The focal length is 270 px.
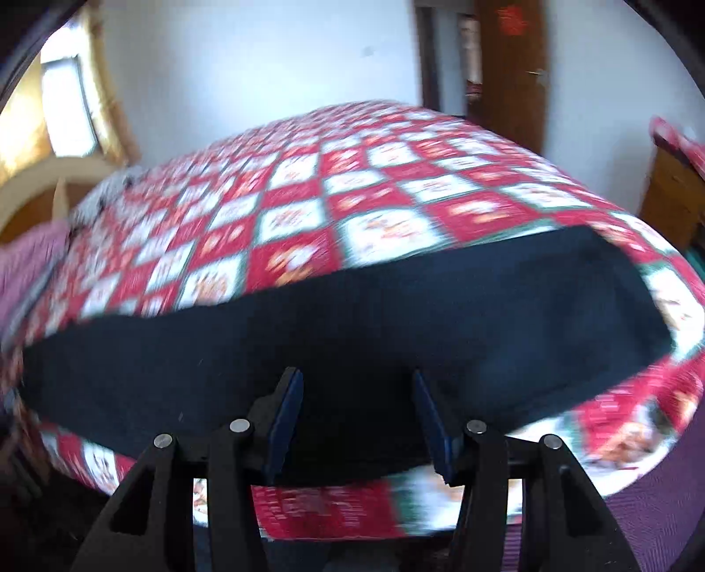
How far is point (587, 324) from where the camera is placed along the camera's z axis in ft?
0.372

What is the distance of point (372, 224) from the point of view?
257 mm

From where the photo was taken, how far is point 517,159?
0.401 m

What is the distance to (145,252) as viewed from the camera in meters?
0.372

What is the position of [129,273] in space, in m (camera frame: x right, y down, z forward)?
(-0.377, -0.049, 0.333)

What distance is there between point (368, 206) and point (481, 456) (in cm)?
28.3

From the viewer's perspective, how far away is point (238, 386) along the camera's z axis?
6.34 inches

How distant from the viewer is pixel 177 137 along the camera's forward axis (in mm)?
1681

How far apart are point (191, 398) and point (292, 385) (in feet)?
0.407

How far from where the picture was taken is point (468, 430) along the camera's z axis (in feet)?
0.223

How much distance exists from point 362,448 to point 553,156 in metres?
2.569

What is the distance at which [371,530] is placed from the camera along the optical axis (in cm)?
9.7

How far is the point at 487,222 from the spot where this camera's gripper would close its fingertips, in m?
0.187

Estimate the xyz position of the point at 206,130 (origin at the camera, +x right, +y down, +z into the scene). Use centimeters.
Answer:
(-129.7, -150.4, 173.7)

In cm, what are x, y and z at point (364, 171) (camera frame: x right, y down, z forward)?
(1.5, -22.2, 41.9)

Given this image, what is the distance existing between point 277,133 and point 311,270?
0.925 meters

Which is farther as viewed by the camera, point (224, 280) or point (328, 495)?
point (224, 280)

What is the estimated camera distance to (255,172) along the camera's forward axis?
1.674ft

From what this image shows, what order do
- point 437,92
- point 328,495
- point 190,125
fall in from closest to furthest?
point 328,495 < point 190,125 < point 437,92

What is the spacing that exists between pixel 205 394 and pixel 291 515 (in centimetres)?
10.2

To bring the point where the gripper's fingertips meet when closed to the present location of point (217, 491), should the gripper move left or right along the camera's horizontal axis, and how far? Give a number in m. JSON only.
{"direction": "left", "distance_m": 0.033}

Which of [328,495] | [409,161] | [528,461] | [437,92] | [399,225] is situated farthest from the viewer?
[437,92]

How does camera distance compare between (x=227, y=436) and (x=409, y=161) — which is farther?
(x=409, y=161)

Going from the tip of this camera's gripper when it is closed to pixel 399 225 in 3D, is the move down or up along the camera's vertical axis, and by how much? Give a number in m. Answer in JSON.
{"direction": "up", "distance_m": 0.111}

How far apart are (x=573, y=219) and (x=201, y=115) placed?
259.6cm

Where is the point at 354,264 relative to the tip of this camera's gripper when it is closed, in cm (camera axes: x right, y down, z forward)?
(-0.2, -6.7, 8.8)

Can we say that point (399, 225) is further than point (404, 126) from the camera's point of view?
No
